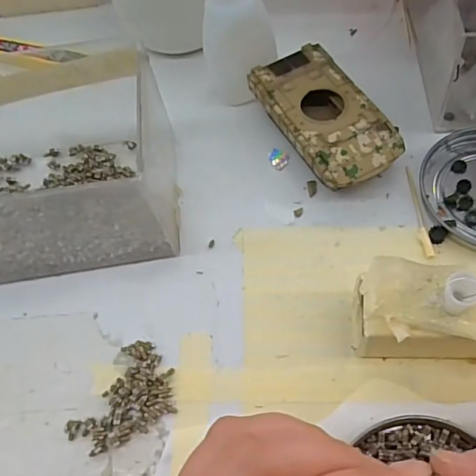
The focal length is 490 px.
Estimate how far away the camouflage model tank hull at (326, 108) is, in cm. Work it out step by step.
Opposite edges: (281, 58), (376, 176)
Physical size: about 8.8 cm
Apparent size = sqrt((376 - 281)^2 + (176 - 58)^2) = 151 px
Distance = focal length * physical size / apparent size = 490 * 8.8 / 151 = 28.6 cm
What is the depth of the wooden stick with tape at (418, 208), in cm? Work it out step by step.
Opposite edges: (405, 167), (430, 258)
Physical size: about 5.2 cm
Apparent size = sqrt((430 - 405)^2 + (258 - 167)^2) = 94 px
Distance = focal length * physical size / apparent size = 490 * 5.2 / 94 = 27.1 cm
